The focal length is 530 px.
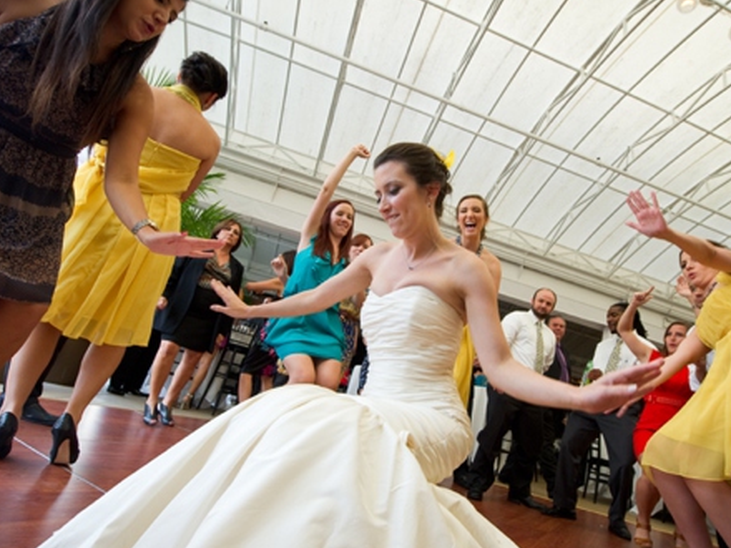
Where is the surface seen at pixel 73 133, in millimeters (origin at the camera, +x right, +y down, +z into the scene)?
(-765, -367, 1461)

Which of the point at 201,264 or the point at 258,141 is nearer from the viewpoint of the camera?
the point at 201,264

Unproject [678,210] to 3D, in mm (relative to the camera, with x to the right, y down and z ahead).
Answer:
(8027, -1622, 13318)

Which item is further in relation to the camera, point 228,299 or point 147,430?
point 147,430

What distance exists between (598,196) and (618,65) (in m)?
3.79

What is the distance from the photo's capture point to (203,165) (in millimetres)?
2444

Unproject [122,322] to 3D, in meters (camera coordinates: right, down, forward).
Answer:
(-1.00, 0.21, 2.25)

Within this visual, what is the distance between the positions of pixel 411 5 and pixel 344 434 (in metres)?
10.4

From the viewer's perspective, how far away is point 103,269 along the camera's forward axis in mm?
2225

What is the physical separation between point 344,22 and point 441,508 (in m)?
10.8

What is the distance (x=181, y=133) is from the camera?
222cm

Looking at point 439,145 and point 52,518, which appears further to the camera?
point 439,145

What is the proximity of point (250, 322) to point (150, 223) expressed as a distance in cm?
525

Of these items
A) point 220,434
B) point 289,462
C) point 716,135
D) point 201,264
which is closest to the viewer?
point 289,462

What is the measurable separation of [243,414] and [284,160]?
12342 mm

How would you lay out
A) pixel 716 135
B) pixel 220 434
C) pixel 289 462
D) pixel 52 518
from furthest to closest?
pixel 716 135 → pixel 52 518 → pixel 220 434 → pixel 289 462

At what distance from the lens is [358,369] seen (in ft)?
18.5

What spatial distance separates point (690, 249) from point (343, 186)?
35.6 feet

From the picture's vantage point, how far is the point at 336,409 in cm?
110

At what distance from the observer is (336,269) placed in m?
3.17

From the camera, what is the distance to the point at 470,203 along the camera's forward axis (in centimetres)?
326

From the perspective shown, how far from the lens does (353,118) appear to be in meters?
12.3

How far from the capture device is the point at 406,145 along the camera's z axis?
69.8 inches
